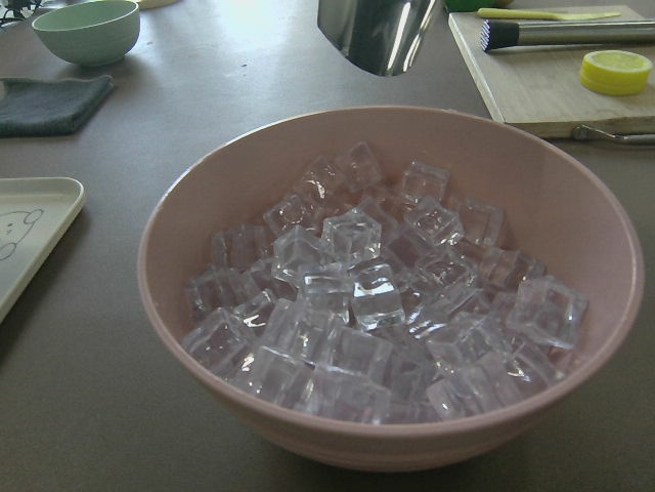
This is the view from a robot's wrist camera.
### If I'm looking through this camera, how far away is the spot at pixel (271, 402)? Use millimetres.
172

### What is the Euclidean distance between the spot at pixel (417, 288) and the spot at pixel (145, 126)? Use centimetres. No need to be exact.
37

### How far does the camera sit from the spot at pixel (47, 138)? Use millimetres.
480

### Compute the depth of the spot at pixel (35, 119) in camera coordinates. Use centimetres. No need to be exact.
49

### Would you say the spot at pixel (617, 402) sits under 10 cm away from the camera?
no

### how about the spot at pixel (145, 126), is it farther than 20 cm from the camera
yes

